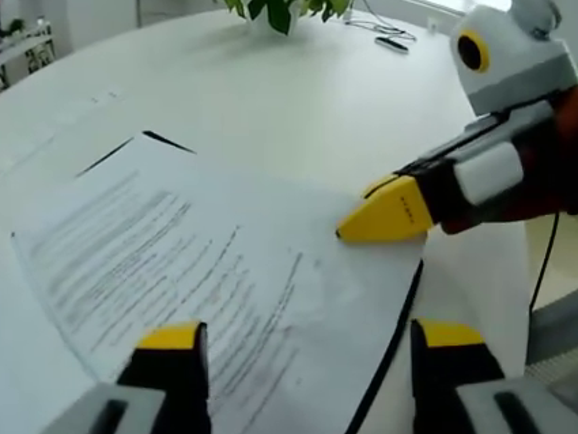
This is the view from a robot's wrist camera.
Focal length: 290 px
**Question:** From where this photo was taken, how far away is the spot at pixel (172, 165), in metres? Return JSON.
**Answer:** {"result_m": 0.250}

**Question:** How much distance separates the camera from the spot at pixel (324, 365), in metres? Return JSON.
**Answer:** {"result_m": 0.141}

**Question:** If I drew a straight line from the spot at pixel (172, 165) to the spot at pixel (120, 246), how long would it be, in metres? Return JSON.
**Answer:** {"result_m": 0.098}

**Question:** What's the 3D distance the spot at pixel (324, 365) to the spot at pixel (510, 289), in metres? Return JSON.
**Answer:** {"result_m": 0.171}

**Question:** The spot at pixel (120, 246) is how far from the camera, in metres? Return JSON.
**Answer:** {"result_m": 0.184}

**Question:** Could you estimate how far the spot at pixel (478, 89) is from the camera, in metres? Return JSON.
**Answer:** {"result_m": 0.140}

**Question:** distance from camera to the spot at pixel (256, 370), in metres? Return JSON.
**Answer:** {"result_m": 0.138}

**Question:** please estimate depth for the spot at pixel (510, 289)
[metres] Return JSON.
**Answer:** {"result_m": 0.182}

